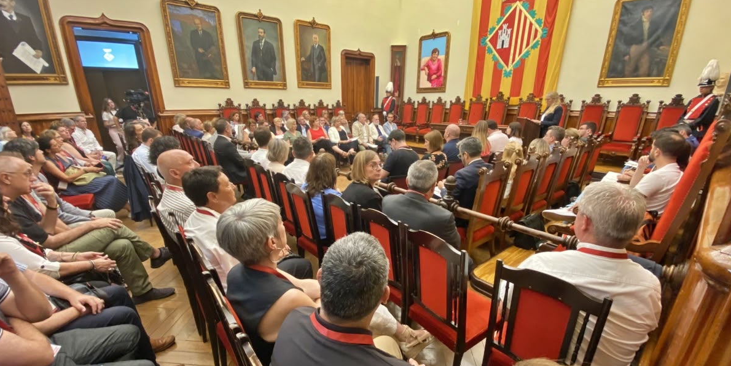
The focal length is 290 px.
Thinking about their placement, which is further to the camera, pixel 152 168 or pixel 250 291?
pixel 152 168

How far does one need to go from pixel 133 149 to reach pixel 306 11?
586cm

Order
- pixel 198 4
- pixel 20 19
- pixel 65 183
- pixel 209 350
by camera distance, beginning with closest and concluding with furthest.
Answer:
pixel 209 350
pixel 65 183
pixel 20 19
pixel 198 4

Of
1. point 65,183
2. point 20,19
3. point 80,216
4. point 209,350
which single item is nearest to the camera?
point 209,350

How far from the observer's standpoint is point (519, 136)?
14.7 feet

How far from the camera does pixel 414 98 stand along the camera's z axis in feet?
29.9

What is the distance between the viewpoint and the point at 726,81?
14.5ft

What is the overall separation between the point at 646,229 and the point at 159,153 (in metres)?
3.80

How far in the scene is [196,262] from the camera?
1191 millimetres

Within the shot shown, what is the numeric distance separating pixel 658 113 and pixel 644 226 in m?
4.91

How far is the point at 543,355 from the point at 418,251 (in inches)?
23.8

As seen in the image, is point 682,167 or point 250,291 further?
point 682,167

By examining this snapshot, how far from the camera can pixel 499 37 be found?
23.0 feet

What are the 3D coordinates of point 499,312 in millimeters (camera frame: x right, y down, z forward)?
(686, 659, 1478)

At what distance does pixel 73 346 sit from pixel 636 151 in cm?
684

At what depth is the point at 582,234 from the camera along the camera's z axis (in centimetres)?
112

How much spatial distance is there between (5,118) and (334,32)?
684 centimetres

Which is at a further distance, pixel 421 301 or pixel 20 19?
pixel 20 19

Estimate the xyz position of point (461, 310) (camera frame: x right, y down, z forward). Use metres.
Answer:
(0.41, 0.55, 1.24)

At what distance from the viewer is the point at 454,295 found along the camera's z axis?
127 centimetres

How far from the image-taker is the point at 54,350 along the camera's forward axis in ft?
3.48

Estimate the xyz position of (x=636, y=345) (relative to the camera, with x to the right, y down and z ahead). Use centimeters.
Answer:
(95, 57, 101)

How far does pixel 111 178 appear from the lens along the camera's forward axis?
3.34 metres
